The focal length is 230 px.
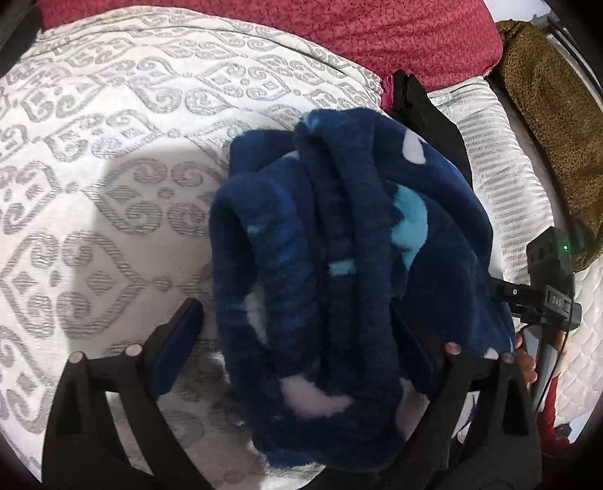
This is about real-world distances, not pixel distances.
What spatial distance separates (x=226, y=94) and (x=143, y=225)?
0.536 feet

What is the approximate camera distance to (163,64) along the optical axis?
6.56 inches

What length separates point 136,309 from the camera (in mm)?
89

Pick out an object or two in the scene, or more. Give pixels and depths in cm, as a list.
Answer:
- blue fleece pants [339,264]: 9.0 cm
- patterned mattress [113,181]: 10.4 cm

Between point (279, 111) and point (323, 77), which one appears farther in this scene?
point (323, 77)

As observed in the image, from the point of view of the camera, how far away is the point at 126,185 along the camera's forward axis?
0.108 m

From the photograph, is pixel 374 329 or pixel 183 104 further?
pixel 183 104

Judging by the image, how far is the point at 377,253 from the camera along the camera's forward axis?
0.086 meters

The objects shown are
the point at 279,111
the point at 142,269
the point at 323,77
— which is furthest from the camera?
the point at 323,77

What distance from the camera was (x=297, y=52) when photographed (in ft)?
0.966

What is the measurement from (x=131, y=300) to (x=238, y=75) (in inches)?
10.01

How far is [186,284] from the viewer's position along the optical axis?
108 mm

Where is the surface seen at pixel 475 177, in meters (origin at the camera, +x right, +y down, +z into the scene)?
(0.520, -0.191, 0.495)

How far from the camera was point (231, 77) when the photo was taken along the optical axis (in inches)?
8.04

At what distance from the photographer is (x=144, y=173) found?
11.7cm

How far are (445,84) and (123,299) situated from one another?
0.782m

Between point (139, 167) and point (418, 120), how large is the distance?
0.477m

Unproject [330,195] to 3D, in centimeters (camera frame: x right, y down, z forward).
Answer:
(1.5, -2.1, 9.5)
